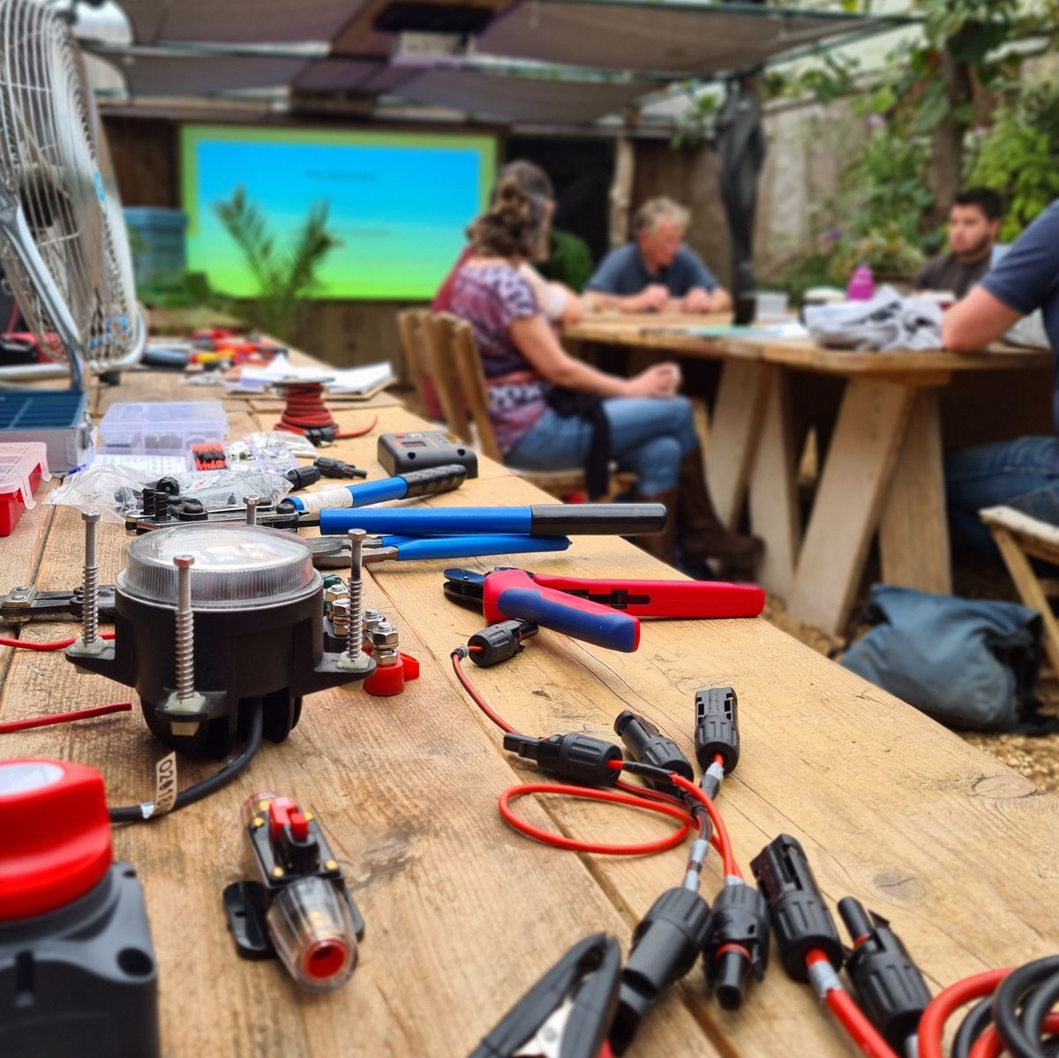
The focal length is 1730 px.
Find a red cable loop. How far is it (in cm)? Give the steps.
Position in the image: (593, 795)
Opposite edges: (499, 806), (688, 831)
Span in pixels = sqrt((688 - 499)^2 + (831 - 806)^2) = 191 px
Real span: about 8.0 cm
Depth = focal length * real span / span in pixels = 1730 * 8.0 / 191 = 72.5 cm
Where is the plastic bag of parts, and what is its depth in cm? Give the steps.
Position in the image: (129, 490)
Opposite edges: (48, 493), (288, 485)
Span in pixels = sqrt((288 - 48)^2 + (493 - 485)^2) = 240 px
Real span: about 15.3 cm
Depth = focal length * real span / span in pixels = 1730 * 15.3 / 240 = 110.3 cm
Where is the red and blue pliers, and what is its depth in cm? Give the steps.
Position in the image: (597, 604)
Opposite edges: (448, 597), (762, 607)
Span in pixels = sqrt((762 - 448)^2 + (607 - 597)^2) = 314 px
Real span: about 17.3 cm
Depth = focal length * real span / span in pixels = 1730 * 17.3 / 314 = 95.3 cm
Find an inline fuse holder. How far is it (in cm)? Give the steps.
Position in the image: (293, 897)
Opposite edges: (259, 793), (323, 990)
Span in pixels = sqrt((323 - 259)^2 + (990 - 793)^2) = 207 px
Real span: about 7.8 cm
Depth = focal length * real span / span in pixels = 1730 * 7.8 / 207 = 65.2 cm
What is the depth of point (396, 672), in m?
0.841
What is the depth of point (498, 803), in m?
0.744
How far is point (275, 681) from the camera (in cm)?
75.1
